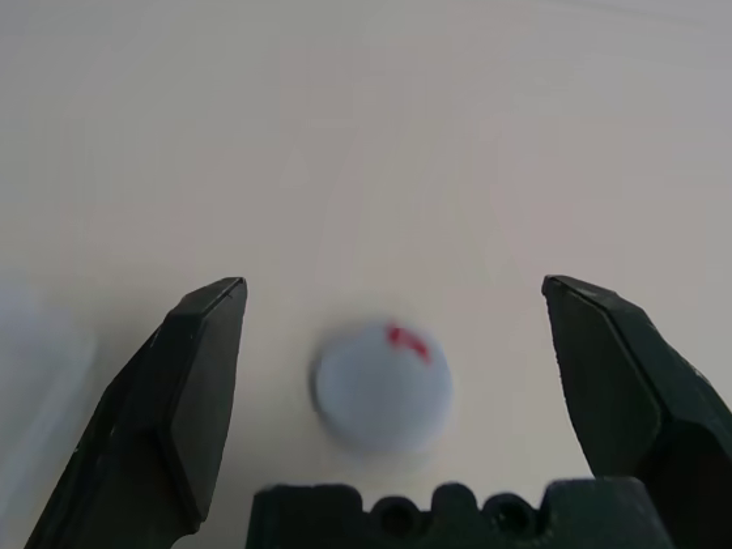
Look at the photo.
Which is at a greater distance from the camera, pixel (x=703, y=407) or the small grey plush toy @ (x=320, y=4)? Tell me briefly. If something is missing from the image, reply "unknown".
unknown
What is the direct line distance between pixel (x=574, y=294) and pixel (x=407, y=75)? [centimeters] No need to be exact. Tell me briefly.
22 cm or so.
